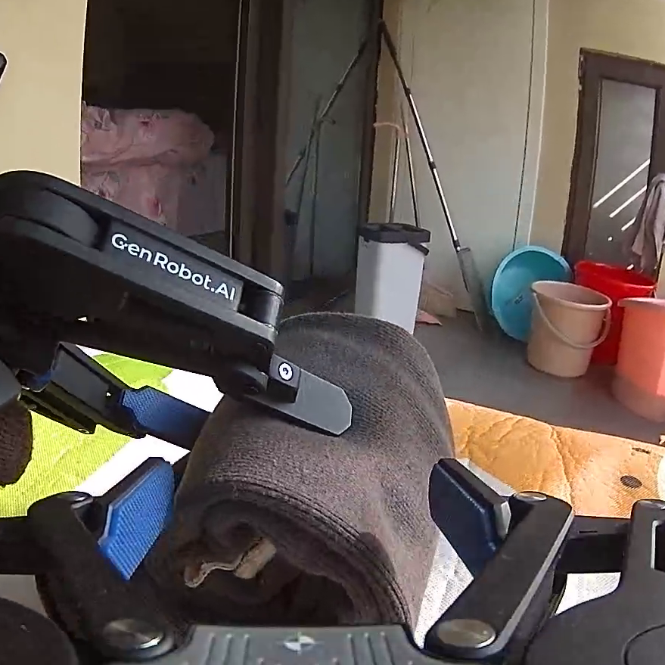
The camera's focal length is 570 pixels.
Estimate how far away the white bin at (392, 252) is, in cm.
194.2
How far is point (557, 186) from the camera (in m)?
1.985
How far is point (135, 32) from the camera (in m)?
1.579
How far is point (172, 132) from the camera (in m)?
1.840
